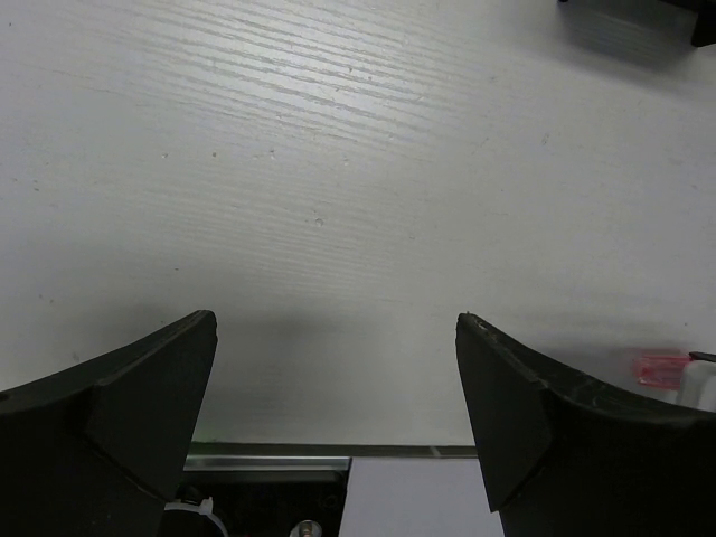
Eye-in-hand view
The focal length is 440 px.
Between the surface at (524, 471) and the surface at (408, 30), the one that comes first in depth is the surface at (524, 471).
Going straight from the surface at (408, 30) to the surface at (661, 93) covers 17.0 cm.
Of the surface at (661, 93) and the surface at (133, 373), the one nearer the lens is the surface at (133, 373).
The 3D distance between the surface at (524, 471) and the surface at (170, 131) comes to 20.0 cm.
The 3D distance between the surface at (133, 373) and the surface at (421, 433) comes to 22.6 cm.
The surface at (170, 131) appears at a camera distance of 20.7 cm.
Measured from the camera, the surface at (561, 28) is 24.4 cm away.
